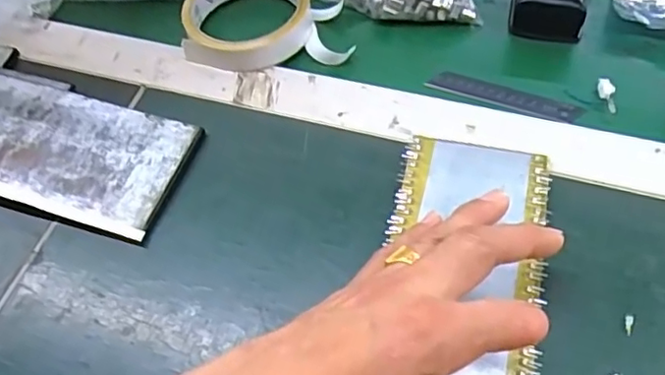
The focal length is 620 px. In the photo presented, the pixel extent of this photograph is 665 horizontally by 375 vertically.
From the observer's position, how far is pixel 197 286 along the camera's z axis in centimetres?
34.4

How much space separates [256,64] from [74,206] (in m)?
0.151

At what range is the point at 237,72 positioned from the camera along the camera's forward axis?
432 mm

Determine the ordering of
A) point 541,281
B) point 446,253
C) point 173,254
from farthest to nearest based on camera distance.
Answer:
point 173,254, point 541,281, point 446,253

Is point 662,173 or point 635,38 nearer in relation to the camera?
point 662,173

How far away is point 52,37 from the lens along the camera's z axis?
1.561 feet

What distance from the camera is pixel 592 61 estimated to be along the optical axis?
418mm

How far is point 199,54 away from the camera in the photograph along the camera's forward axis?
1.431ft

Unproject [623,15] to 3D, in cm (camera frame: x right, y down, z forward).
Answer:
(20.0, -11.8, 41.8)

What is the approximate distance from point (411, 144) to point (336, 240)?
76 mm

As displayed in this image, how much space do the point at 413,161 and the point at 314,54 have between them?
11.8 cm

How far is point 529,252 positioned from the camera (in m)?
0.287

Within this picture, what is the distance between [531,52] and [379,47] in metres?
0.107

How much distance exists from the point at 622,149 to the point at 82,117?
34.1 centimetres

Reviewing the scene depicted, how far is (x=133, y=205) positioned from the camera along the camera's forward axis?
37.1 cm

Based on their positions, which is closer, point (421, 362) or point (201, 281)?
point (421, 362)

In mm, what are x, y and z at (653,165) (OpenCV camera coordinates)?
(189, -13, 357)

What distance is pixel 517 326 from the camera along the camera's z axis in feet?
0.774

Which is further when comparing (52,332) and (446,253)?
(52,332)

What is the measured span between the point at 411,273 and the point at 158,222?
0.574 ft

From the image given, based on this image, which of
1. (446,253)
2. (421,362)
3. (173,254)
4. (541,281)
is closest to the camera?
(421,362)

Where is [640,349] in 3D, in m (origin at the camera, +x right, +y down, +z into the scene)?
(0.153, 0.081, 0.304)

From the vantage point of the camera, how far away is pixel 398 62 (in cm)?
43.2
